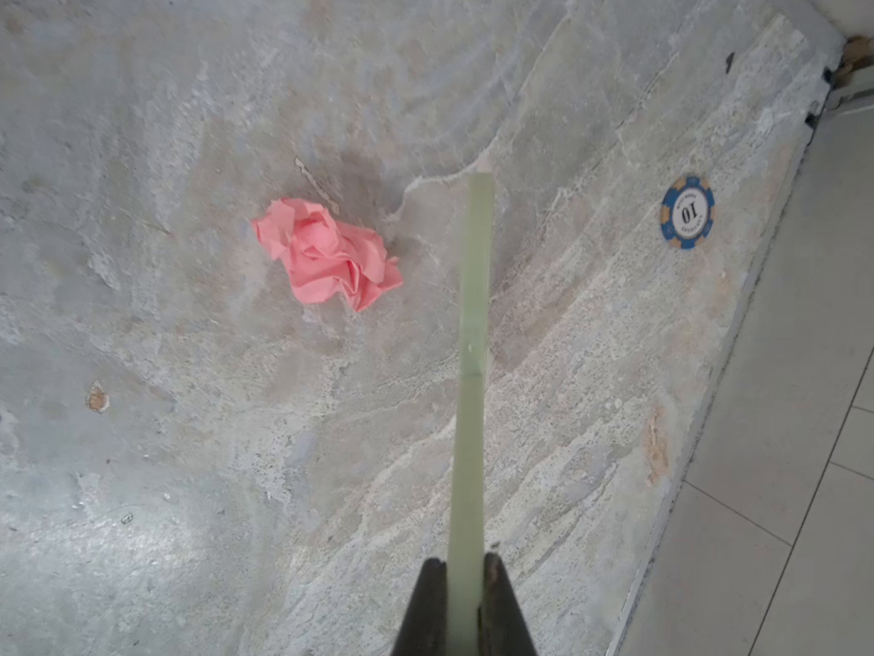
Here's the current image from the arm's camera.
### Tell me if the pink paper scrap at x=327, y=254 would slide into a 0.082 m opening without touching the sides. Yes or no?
yes

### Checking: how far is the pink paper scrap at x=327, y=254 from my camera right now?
approximately 0.168 m

